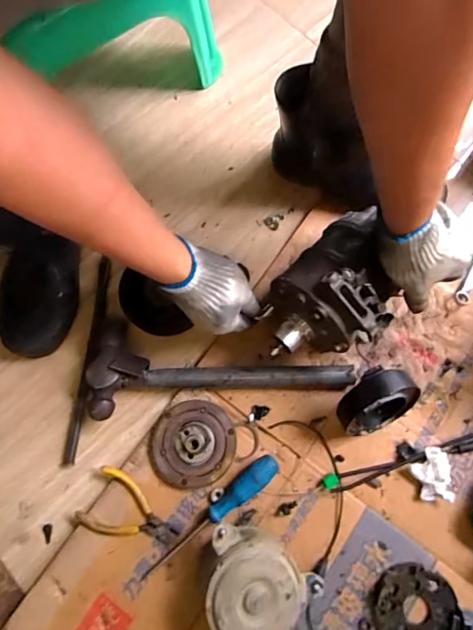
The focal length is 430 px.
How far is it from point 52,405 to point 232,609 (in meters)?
0.317

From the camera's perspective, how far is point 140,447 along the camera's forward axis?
548 mm

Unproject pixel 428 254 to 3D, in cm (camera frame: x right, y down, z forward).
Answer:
(18.8, -6.1, 42.3)

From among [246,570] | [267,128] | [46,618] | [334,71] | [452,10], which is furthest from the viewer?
[267,128]

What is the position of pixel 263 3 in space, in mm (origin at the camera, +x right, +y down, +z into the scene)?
(44, -511, 680)

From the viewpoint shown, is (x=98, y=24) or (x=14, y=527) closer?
(x=98, y=24)

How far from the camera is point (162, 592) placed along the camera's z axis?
51.8 centimetres

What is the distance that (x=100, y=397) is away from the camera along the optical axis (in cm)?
52.8

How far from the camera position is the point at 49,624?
508 millimetres

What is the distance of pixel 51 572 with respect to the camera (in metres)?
0.521

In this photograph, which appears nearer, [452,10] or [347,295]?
[452,10]

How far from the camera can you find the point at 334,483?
533 mm

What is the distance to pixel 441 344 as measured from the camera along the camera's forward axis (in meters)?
0.575

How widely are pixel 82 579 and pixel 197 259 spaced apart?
0.393 metres

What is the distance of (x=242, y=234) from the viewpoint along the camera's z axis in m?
0.611

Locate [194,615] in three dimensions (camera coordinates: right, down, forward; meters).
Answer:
(-0.048, 0.338, 0.514)

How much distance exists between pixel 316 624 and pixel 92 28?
2.358ft

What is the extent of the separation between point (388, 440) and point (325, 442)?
3.08 inches

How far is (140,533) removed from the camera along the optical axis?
0.527 meters

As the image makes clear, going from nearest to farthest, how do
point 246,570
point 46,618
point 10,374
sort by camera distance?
point 246,570
point 46,618
point 10,374

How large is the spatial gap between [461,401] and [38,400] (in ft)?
1.779

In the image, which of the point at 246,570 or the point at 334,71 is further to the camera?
the point at 246,570
